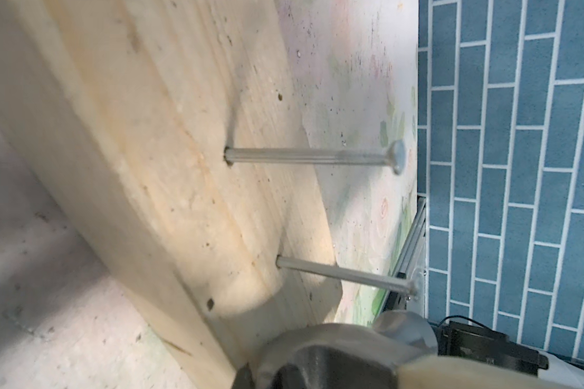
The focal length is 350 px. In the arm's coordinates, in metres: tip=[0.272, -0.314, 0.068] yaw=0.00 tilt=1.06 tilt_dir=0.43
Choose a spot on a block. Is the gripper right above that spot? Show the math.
Block: pixel (128, 78)
Going straight down, the gripper lands at: (204, 345)
Error right in the image ≈ -0.028 m
Error up in the image ≈ 0.070 m
Image right, in the arm's axes = (cos(yaw), sin(yaw)) = (cos(0.00), sin(0.00)) = (1.000, 0.000)
Image up, in the arm's axes = (-sin(yaw), cos(yaw)) = (0.000, 1.000)
Move = error right × image right + error up × image up = -0.028 × (1.000, 0.000) + 0.070 × (0.000, 1.000) = (-0.028, 0.070) m
New position = tip + move = (0.272, -0.314) + (-0.028, 0.070) = (0.244, -0.244) m
Length of the move = √((-0.028)² + 0.070²) = 0.075 m
Lined up (within 0.02 m)? 0.075 ≥ 0.02, so no
